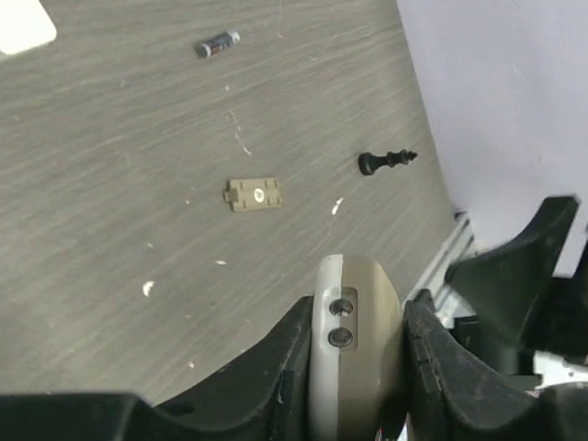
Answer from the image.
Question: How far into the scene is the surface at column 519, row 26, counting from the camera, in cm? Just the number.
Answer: 64.2

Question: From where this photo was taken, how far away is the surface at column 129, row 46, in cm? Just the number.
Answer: 36.4

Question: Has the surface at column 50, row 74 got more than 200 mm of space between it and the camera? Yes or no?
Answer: Yes

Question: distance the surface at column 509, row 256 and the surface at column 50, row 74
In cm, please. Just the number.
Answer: 27.7

